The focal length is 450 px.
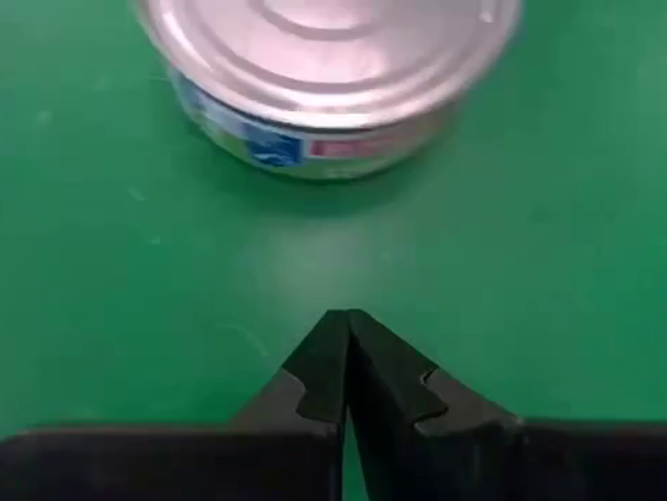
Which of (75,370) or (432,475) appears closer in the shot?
(432,475)

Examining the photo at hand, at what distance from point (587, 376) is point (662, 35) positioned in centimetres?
9.0

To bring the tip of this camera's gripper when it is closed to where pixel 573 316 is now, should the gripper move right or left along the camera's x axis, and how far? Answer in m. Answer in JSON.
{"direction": "right", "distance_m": 0.051}

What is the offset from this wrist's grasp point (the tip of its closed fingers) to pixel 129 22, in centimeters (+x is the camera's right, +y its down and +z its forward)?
(-5.8, -8.0, 0.6)

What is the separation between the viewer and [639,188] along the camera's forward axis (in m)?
0.113

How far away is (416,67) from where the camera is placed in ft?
0.302

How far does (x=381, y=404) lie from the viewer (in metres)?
0.071

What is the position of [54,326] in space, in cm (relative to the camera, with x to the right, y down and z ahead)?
(-6.6, 1.8, 10.2)

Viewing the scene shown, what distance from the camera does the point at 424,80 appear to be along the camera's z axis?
9.1 cm

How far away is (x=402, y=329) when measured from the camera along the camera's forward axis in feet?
0.331

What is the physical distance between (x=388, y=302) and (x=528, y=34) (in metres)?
0.078

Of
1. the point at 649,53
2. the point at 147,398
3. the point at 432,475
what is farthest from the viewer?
the point at 649,53

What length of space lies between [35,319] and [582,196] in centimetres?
13.3

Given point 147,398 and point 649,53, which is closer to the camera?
point 147,398

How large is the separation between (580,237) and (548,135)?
2.6cm

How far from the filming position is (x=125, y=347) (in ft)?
0.331

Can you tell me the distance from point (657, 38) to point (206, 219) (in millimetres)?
124

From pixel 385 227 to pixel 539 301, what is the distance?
3.9 cm

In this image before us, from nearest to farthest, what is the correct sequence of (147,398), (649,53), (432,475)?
(432,475)
(147,398)
(649,53)

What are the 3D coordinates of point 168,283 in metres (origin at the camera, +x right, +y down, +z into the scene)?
(-0.038, 0.008, 0.103)

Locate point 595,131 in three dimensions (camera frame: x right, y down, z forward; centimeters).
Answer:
(6.5, -2.9, 11.5)

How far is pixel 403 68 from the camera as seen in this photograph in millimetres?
92

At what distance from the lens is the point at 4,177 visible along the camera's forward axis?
0.105 metres

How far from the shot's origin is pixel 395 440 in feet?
0.214

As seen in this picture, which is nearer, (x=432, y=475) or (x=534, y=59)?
(x=432, y=475)

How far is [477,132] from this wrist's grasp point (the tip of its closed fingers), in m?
0.057
